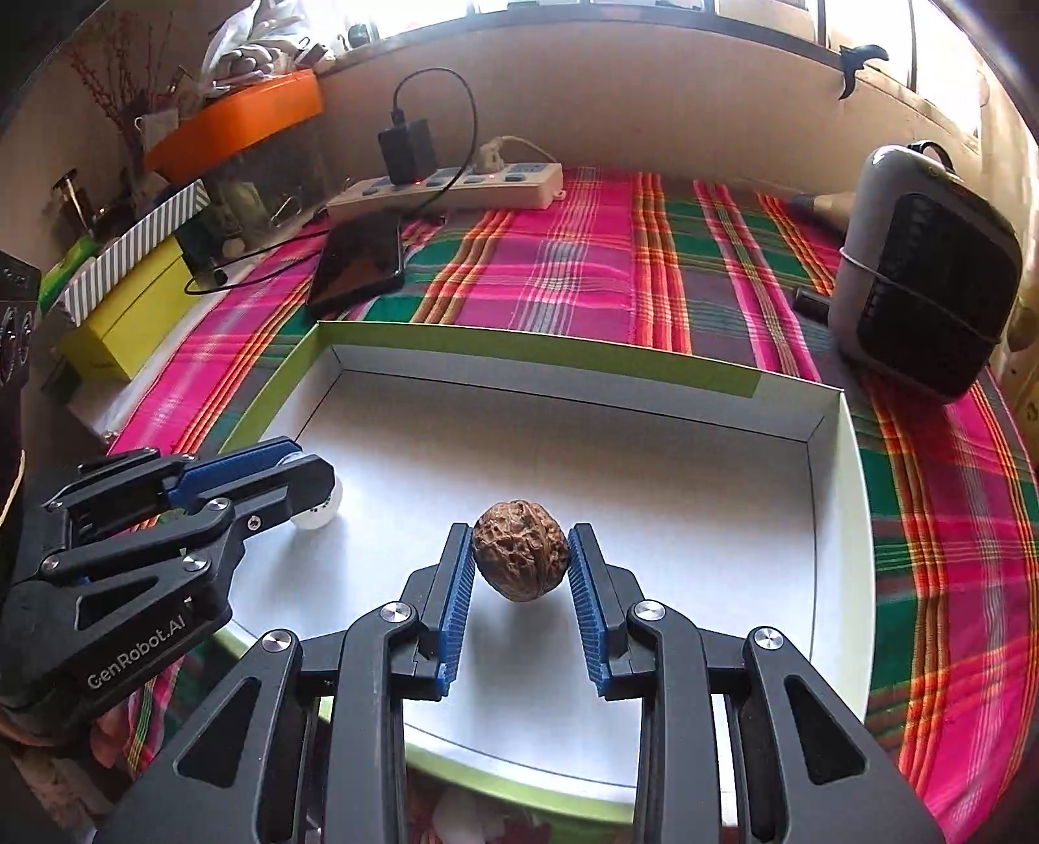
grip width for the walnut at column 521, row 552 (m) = 0.026
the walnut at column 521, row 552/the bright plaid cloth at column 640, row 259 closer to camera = walnut
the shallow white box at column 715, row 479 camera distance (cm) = 13.6
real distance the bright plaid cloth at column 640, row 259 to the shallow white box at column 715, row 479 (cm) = 16.6
